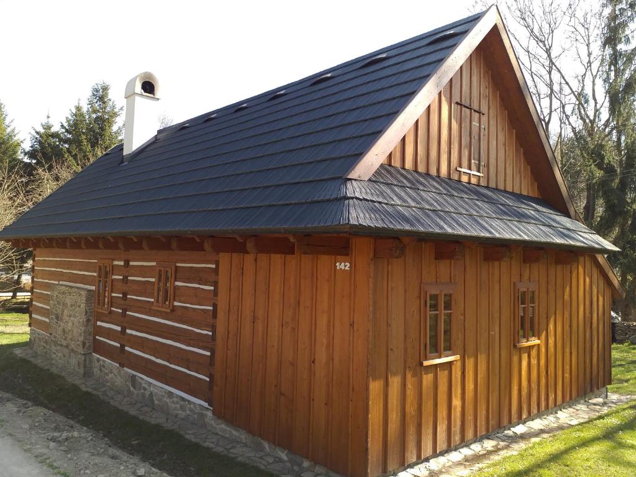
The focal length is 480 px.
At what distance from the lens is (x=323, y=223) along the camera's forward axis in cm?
433

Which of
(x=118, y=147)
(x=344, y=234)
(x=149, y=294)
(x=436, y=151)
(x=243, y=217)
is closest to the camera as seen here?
(x=344, y=234)

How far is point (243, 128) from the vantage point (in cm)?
932

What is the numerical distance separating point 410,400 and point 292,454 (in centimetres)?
150

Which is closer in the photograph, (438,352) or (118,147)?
(438,352)

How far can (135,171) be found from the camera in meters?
11.5

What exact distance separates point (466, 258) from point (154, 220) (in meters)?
4.74

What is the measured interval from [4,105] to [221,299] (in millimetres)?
32708

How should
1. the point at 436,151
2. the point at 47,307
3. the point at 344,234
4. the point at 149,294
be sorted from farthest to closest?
the point at 47,307 → the point at 149,294 → the point at 436,151 → the point at 344,234

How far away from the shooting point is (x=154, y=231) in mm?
7008

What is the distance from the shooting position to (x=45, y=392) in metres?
9.37

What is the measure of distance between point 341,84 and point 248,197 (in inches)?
117

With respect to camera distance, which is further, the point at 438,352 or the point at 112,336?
the point at 112,336

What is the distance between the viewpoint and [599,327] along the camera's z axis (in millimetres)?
9188

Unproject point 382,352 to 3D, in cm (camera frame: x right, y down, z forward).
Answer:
(69, 121, 503)

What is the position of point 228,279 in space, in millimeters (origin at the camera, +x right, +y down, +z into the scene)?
(-1275, 587, 6746)

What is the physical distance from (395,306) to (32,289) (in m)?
12.1

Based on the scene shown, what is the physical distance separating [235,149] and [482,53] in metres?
4.38

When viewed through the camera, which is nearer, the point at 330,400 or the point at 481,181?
the point at 330,400

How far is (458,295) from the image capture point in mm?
6184

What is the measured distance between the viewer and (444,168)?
22.7 ft

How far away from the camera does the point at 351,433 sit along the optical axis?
192 inches

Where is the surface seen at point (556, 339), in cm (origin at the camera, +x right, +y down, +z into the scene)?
(402, 170, 801)
